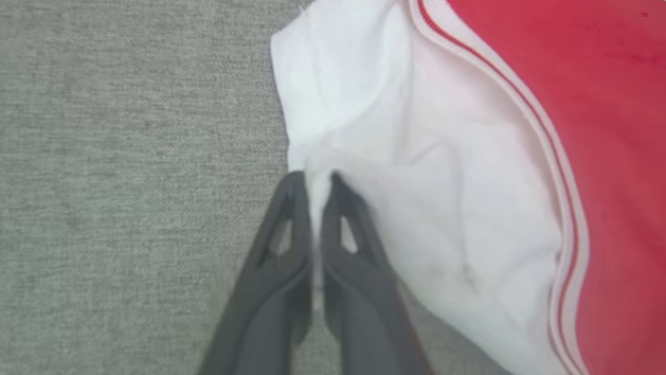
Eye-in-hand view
Find the depth of the point at <461, 278>.
148 mm
distance from camera to the point at <568, 278>?
153 mm
If you measured straight from the point at <461, 278> to the point at <646, 140> with a ruler, what would you get?
88 mm
Distance of the point at <646, 140> from the lens?
176 mm
Please tell me the depth of the point at <243, 201> as seen from the camera.
157 mm
Roughly how far is the point at <186, 244> from the point at <13, 127> in the actual scene?
61 mm
does the point at <186, 244> exceed 70 mm in distance from the camera
(yes/no)
yes
Using depth, how far is the point at <243, 201> from the point at <568, 278>?
99 mm
